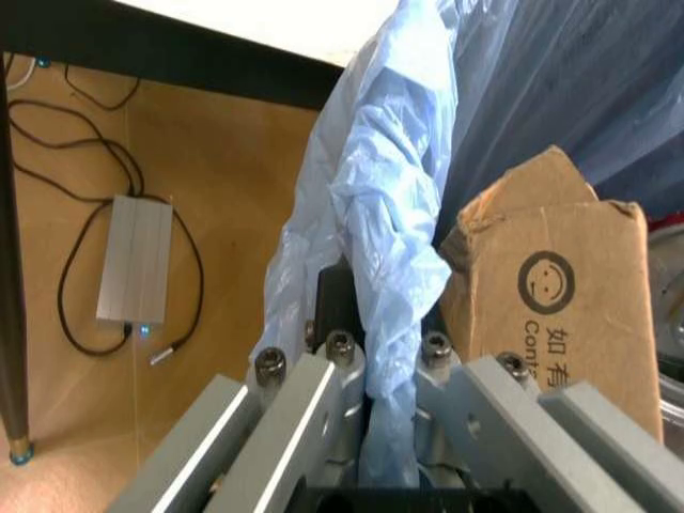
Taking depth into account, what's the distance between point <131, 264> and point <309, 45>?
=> About 0.766 metres apart.
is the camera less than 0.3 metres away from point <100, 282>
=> no
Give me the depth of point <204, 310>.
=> Roughly 0.890 metres from the viewpoint.
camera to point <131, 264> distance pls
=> 0.809 metres.
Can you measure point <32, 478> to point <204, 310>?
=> Around 0.391 metres.
